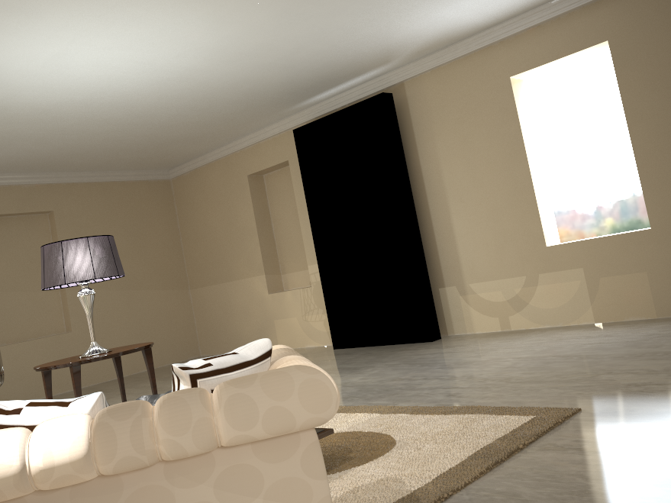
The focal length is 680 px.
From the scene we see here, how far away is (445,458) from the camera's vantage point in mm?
2421

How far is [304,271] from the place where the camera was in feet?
24.1

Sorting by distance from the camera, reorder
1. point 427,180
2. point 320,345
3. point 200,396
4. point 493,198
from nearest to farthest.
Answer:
point 200,396
point 493,198
point 427,180
point 320,345

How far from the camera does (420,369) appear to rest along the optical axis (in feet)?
14.5

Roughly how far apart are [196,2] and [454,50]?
2.42m

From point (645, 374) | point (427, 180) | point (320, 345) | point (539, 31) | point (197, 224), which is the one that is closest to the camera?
point (645, 374)

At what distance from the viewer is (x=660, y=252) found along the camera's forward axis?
14.9 feet

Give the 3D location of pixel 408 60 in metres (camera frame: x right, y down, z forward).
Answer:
(0.62, -1.62, 5.66)

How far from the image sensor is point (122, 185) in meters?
8.04

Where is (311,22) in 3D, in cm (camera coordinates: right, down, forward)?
(-16, -151, 439)

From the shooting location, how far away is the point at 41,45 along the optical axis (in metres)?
3.98

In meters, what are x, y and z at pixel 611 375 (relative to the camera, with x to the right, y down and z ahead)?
(1.31, 0.58, 3.23)

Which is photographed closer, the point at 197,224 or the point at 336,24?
the point at 336,24

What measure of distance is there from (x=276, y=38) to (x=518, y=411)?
297 cm

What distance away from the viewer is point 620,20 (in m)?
4.54

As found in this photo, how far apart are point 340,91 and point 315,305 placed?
2.17 m

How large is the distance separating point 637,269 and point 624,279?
0.11m

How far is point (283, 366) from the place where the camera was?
1.48 meters

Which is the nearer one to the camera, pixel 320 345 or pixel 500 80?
pixel 500 80

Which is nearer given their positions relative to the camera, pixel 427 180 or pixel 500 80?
pixel 500 80

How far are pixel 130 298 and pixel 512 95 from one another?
4.97m

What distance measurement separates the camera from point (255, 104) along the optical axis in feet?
20.3

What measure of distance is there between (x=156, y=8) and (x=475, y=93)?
2.68m
